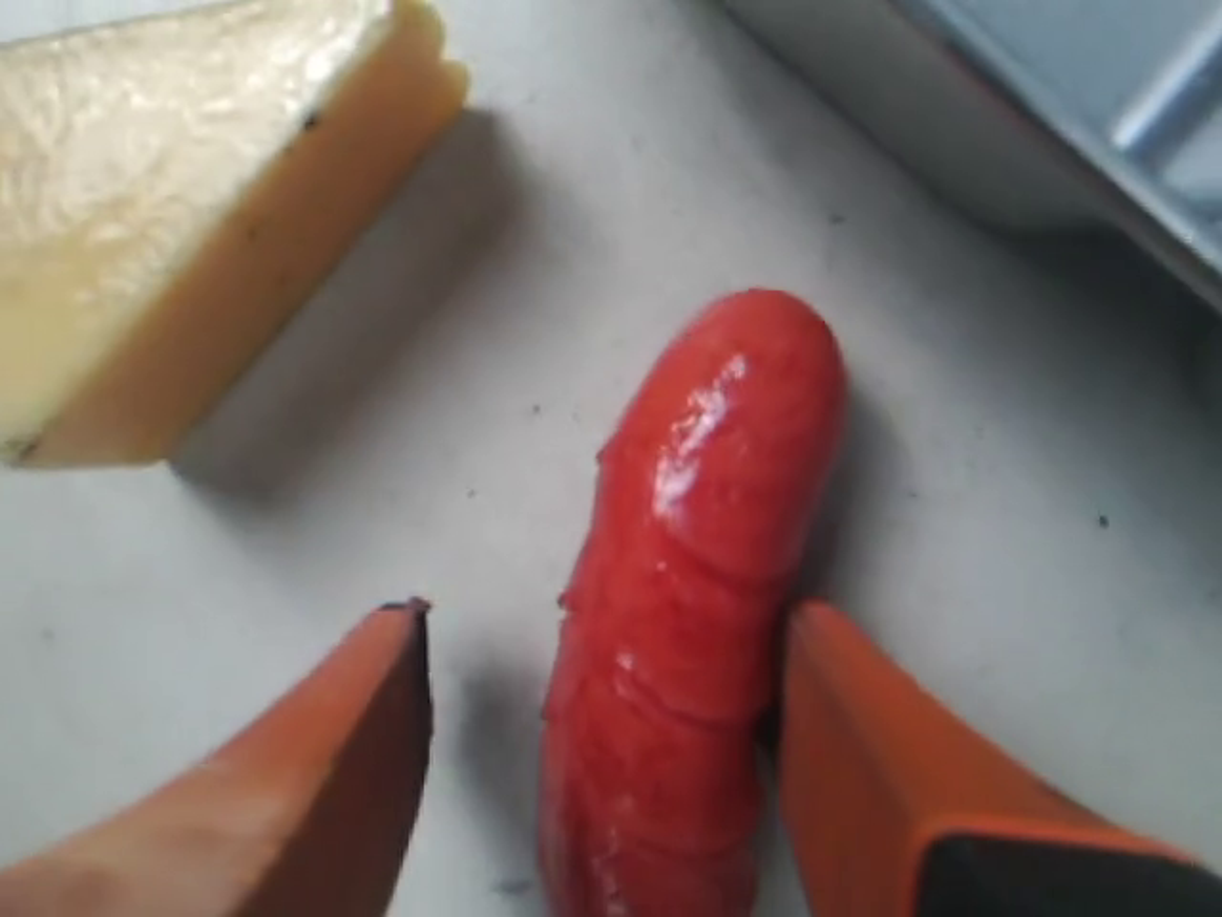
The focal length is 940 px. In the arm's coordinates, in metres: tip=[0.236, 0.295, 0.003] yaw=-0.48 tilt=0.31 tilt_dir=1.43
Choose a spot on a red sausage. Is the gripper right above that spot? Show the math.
Red sausage: at (692, 591)
Spot straight below the gripper: (604, 667)
Offset right in the picture ≈ 0.011 m
Offset up in the picture ≈ 0.014 m
Picture right, in the arm's axes = (cos(yaw), sin(yaw)) = (cos(-0.48), sin(-0.48)) = (0.887, -0.462)
Picture up, in the arm's axes = (-sin(yaw), cos(yaw)) = (0.462, 0.887)
Move = offset right * picture right + offset up * picture up = 0.011 * (0.887, -0.462) + 0.014 * (0.462, 0.887) = (0.016, 0.007) m
Target = tip + move = (0.236, 0.295) + (0.016, 0.007) = (0.252, 0.302) m
Length of the move = sqrt(0.016^2 + 0.007^2) = 0.017 m
Lined up (within 0.02 m)? 0.017 < 0.02, so yes
